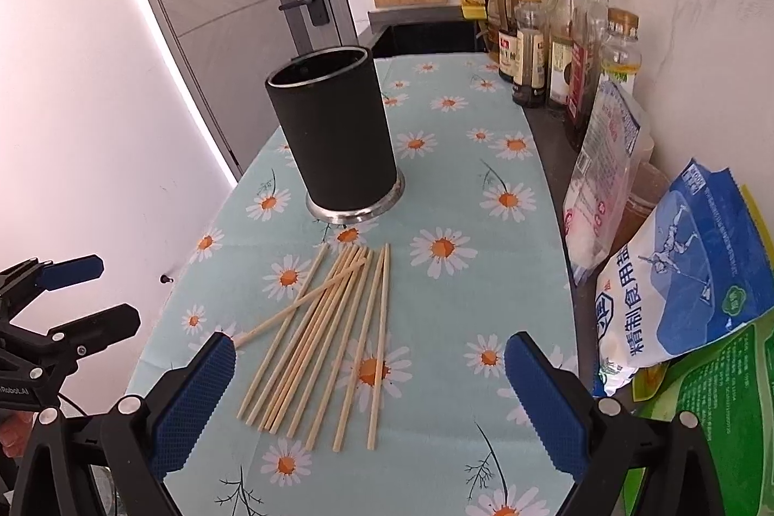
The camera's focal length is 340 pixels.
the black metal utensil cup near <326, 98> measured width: 9.9 centimeters
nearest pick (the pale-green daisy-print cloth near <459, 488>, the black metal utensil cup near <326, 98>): the pale-green daisy-print cloth
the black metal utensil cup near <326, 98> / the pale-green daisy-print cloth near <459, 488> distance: 32.0 centimeters
